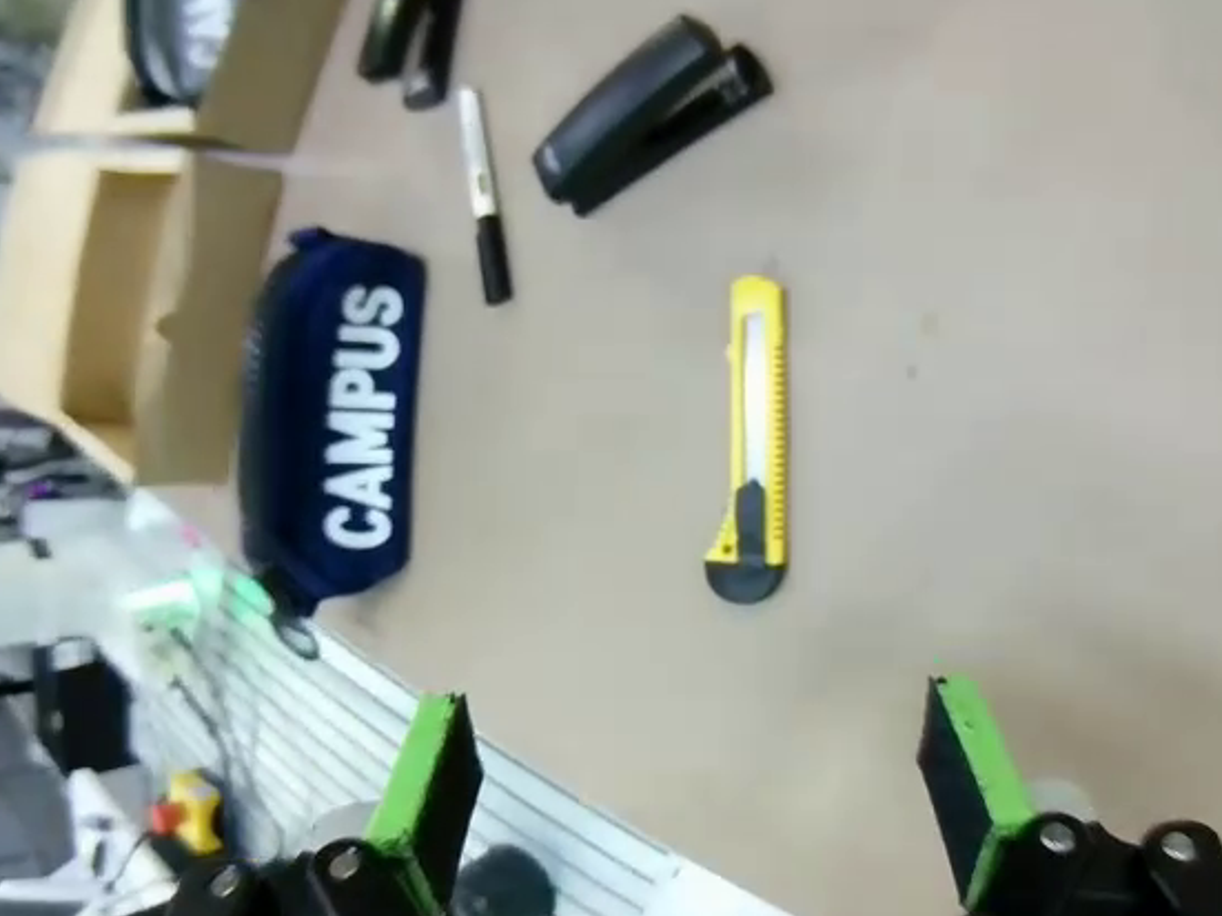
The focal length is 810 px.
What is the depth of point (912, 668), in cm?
33.2
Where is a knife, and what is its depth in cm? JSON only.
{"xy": [755, 429], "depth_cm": 35.9}
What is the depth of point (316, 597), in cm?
43.7
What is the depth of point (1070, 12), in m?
0.28
